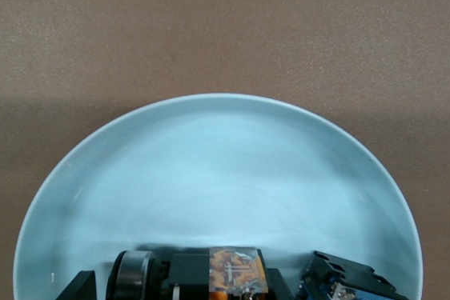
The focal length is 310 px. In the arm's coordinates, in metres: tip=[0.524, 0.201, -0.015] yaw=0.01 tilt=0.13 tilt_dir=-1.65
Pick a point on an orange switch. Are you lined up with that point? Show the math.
Orange switch: pixel (213, 296)
Where the gripper would land: (180, 278)
Offset right in the image ≈ 0.016 m
Offset up in the image ≈ 0.018 m (measured in the arm's xy plane; from this camera angle, the point appears below the landing spot)
Image right, in the arm's axes = (cos(yaw), sin(yaw)) = (cos(0.01), sin(0.01)) = (1.000, 0.010)
Image up, in the arm's axes = (-sin(yaw), cos(yaw)) = (-0.010, 1.000)
Move = offset right × image right + offset up × image up = 0.016 × (1.000, 0.010) + 0.018 × (-0.010, 1.000) = (0.016, 0.018) m
Goal = tip + move = (0.524, 0.201) + (0.016, 0.018) = (0.540, 0.219) m
Distance to move = √(0.016² + 0.018²) = 0.024 m
Lined up (within 0.02 m)? 0.024 ≥ 0.02, so no
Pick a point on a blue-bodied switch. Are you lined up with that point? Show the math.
Blue-bodied switch: pixel (351, 293)
Where the gripper would land: (180, 278)
Offset right in the image ≈ 0.075 m
Offset up in the image ≈ 0.012 m (measured in the arm's xy plane; from this camera angle, the point appears below the landing spot)
Image right, in the arm's axes = (cos(yaw), sin(yaw)) = (cos(0.01), sin(0.01)) = (1.000, 0.010)
Image up, in the arm's axes = (-sin(yaw), cos(yaw)) = (-0.010, 1.000)
Move = offset right × image right + offset up × image up = 0.075 × (1.000, 0.010) + 0.012 × (-0.010, 1.000) = (0.075, 0.013) m
Goal = tip + move = (0.524, 0.201) + (0.075, 0.013) = (0.599, 0.214) m
Distance to move = √(0.075² + 0.013²) = 0.076 m
Lined up (within 0.02 m)? 0.076 ≥ 0.02, so no
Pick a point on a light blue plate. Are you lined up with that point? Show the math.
Light blue plate: pixel (214, 165)
Where the gripper would land: (180, 278)
Offset right in the image ≈ 0.019 m
Offset up in the image ≈ 0.063 m
Image right, in the arm's axes = (cos(yaw), sin(yaw)) = (cos(0.01), sin(0.01)) = (1.000, 0.010)
Image up, in the arm's axes = (-sin(yaw), cos(yaw)) = (-0.010, 1.000)
Move = offset right × image right + offset up × image up = 0.019 × (1.000, 0.010) + 0.063 × (-0.010, 1.000) = (0.018, 0.063) m
Goal = tip + move = (0.524, 0.201) + (0.018, 0.063) = (0.542, 0.264) m
Distance to move = √(0.018² + 0.063²) = 0.066 m
Lined up (within 0.02 m)? 0.066 ≥ 0.02, so no
